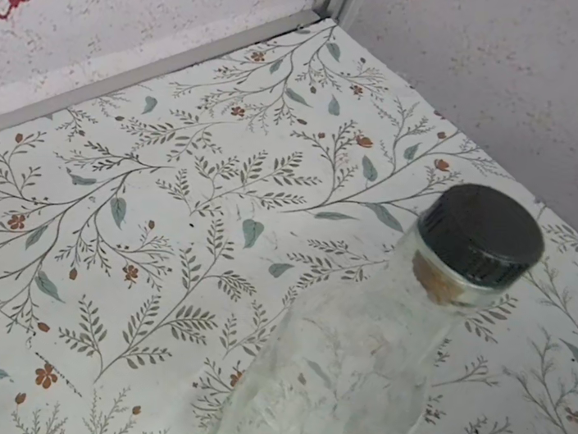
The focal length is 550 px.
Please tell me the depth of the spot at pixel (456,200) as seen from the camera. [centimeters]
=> 18.9
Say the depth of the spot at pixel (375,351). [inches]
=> 8.5
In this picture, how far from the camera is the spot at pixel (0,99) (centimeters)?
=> 49.5
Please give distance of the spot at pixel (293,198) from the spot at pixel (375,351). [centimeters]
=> 32.7
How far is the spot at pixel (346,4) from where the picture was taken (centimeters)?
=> 74.4
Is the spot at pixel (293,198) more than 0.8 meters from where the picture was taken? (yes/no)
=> No
